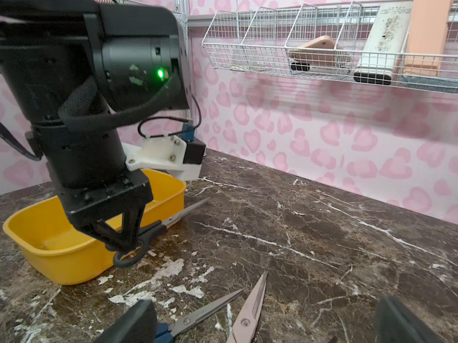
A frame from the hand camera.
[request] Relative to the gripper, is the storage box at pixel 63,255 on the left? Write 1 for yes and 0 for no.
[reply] 1
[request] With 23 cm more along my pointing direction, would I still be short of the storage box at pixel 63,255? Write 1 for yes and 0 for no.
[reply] 0
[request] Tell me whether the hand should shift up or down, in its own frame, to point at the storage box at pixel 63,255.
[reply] down
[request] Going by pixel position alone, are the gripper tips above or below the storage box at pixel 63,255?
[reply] below
